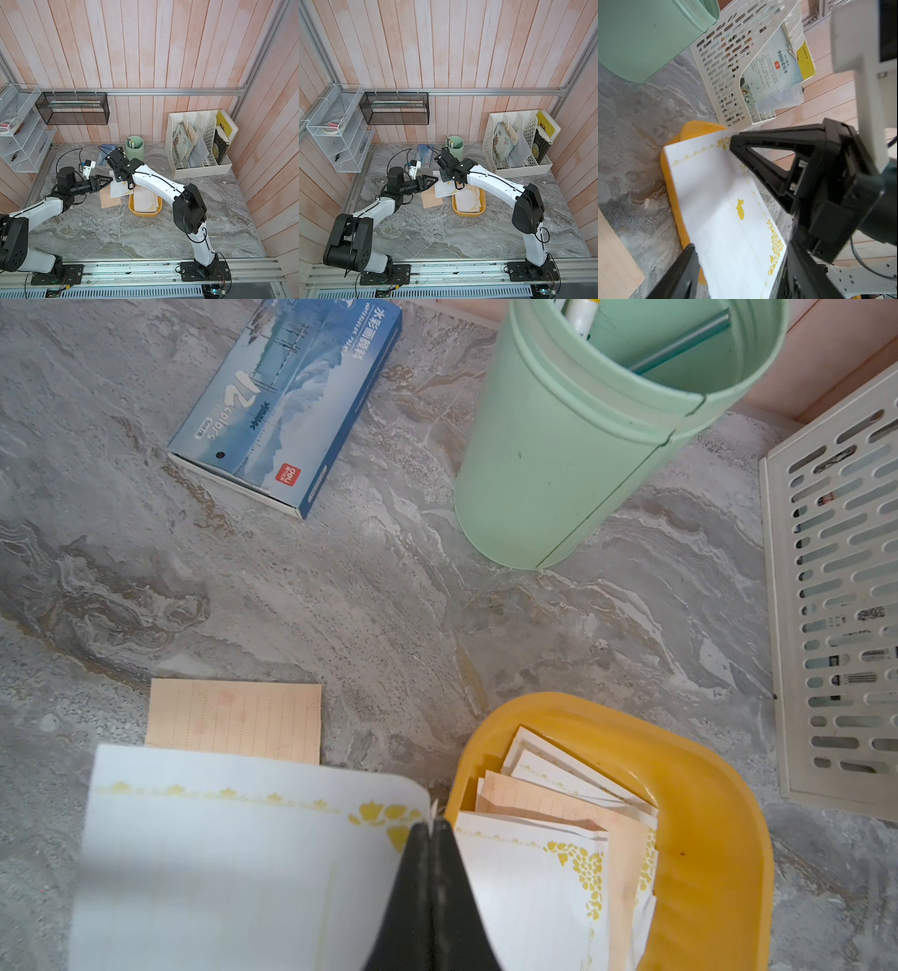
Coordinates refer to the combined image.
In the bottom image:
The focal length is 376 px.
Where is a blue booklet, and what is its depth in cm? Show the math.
Position in the image: (289, 397)
Edge pixels: (229, 354), (356, 419)
Size in the image = √((356 - 229)² + (419 - 354)²) = 143 px
Real size ≈ 10.5 cm
Depth = focal length · real size / size in the image = 376 · 10.5 / 143 = 27.6 cm
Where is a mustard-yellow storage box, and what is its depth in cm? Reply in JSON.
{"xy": [720, 823], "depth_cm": 21.3}
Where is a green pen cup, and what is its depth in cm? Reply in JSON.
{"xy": [575, 444], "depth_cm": 16.9}
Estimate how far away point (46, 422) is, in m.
0.276
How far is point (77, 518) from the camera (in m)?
0.262
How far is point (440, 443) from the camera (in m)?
0.302
